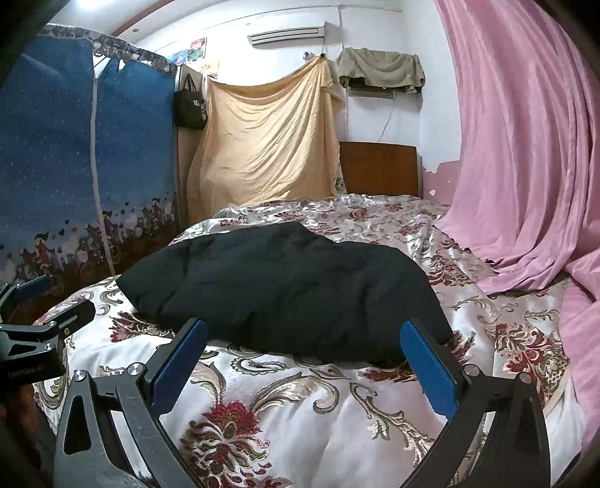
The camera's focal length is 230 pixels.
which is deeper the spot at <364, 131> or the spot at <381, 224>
The spot at <364, 131>.
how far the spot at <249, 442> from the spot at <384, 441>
0.3 ft.
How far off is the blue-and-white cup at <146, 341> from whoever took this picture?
I can't answer that: there isn't a blue-and-white cup in the photo.
